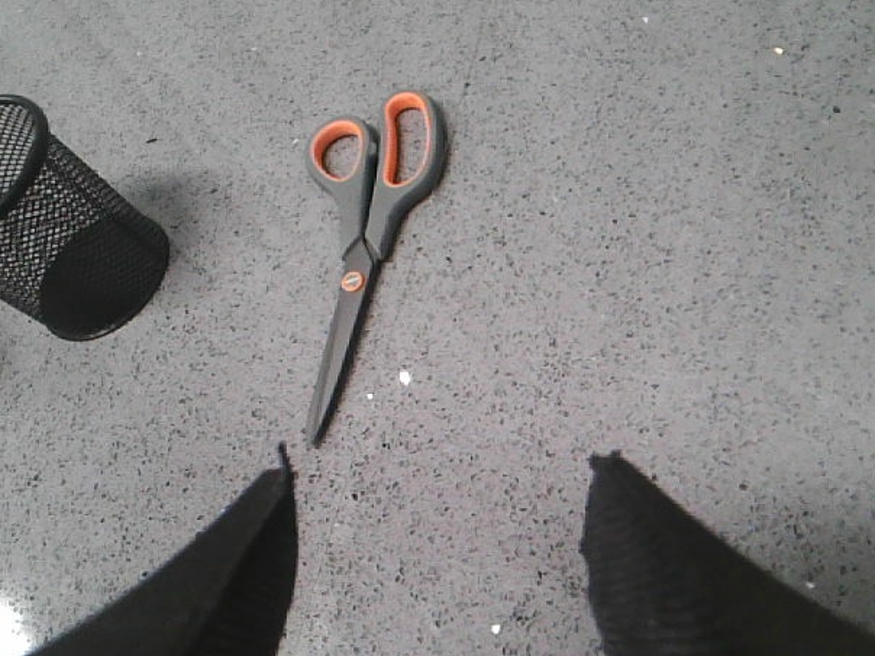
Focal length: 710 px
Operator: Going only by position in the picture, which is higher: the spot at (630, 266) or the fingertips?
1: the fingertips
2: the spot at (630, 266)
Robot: 2
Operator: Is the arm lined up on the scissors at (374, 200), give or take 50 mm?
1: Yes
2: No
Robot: 1
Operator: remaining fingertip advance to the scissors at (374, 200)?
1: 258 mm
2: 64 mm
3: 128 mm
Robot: 1
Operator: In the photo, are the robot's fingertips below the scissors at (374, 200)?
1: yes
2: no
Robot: 1
